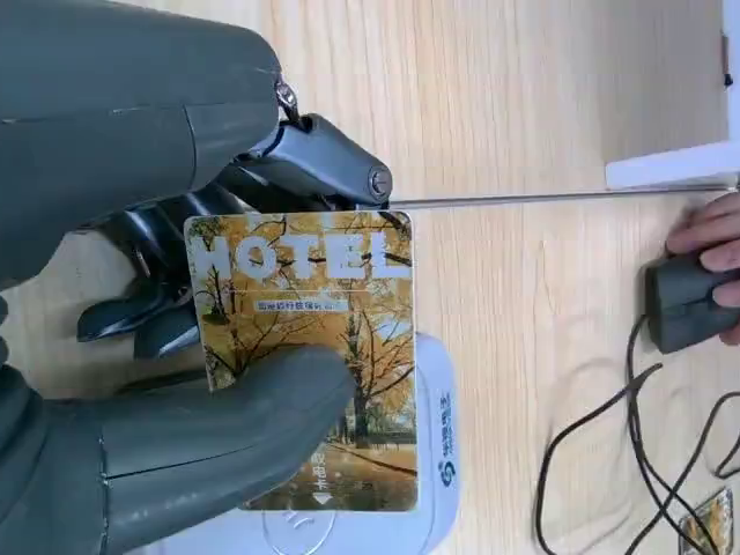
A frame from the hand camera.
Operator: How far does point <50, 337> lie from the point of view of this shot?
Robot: 13.5 centimetres from the camera.
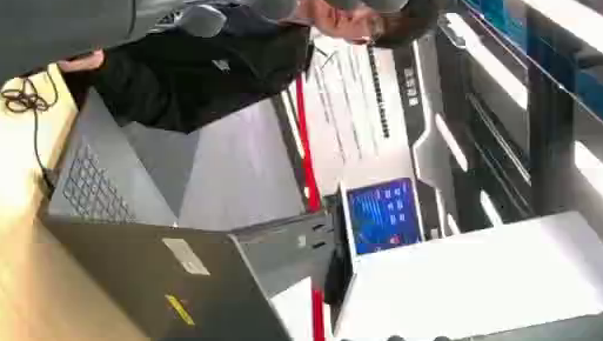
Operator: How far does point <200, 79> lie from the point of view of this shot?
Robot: 93.4 centimetres from the camera.
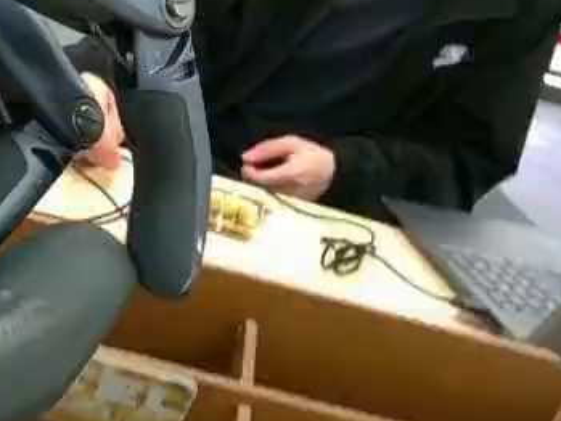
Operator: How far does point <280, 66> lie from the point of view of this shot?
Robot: 85.6 centimetres from the camera.
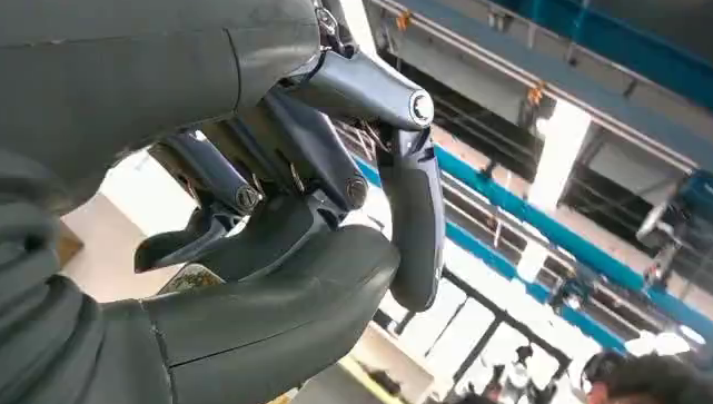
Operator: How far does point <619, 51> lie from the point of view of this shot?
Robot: 194.1 centimetres from the camera.
